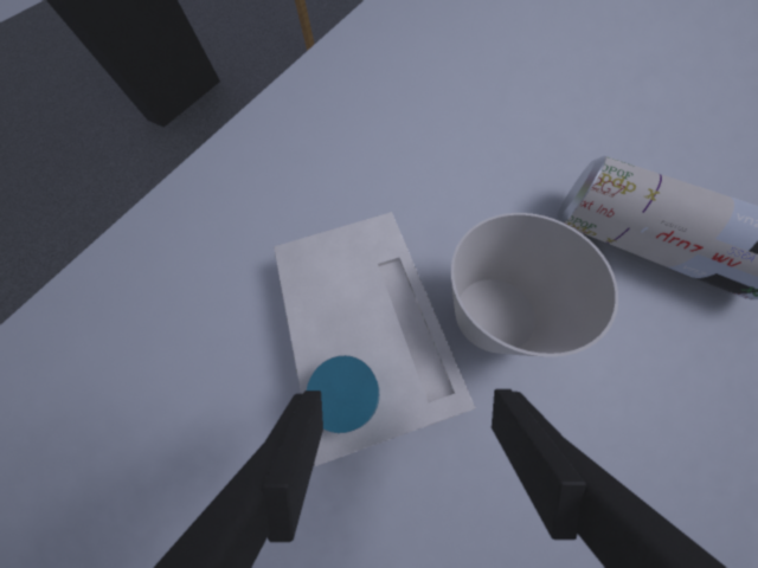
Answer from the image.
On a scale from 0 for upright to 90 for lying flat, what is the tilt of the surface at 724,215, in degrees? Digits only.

74

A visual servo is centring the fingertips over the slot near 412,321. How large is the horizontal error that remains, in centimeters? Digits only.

5

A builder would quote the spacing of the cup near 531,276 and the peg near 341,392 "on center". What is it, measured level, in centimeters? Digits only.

12

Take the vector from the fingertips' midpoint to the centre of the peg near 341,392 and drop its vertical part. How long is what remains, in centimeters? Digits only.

3

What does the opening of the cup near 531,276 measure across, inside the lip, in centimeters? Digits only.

8

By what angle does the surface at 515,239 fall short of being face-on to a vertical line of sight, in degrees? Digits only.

78

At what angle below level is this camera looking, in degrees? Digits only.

65

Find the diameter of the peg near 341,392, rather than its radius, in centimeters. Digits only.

4

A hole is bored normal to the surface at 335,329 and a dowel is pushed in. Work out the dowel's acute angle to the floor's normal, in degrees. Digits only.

0

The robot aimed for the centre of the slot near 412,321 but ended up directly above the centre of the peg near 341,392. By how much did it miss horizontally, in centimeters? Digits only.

6

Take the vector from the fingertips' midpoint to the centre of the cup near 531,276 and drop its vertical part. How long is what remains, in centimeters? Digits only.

10

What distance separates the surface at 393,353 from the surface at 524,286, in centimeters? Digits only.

11

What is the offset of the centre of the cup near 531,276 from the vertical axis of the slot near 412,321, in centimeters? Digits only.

6

